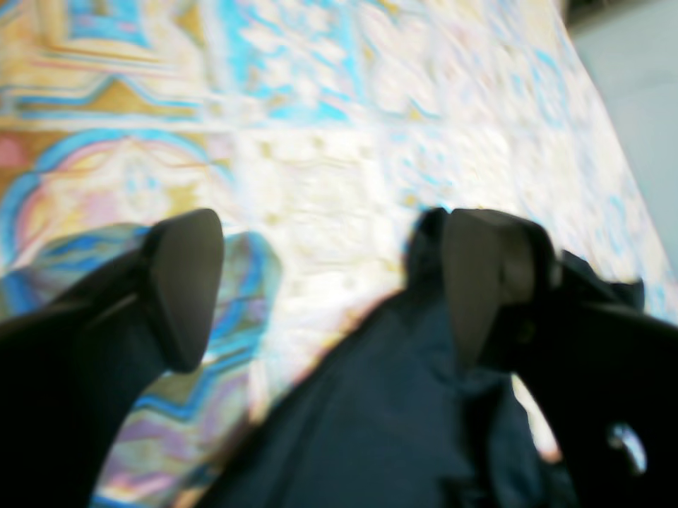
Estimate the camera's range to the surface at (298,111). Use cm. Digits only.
20.2
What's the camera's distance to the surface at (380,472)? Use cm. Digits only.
17.2
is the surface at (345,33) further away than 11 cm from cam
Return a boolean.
True
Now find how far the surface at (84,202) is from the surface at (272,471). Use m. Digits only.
0.122
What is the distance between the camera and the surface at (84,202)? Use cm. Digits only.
13.4
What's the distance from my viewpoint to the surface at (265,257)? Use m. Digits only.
0.175
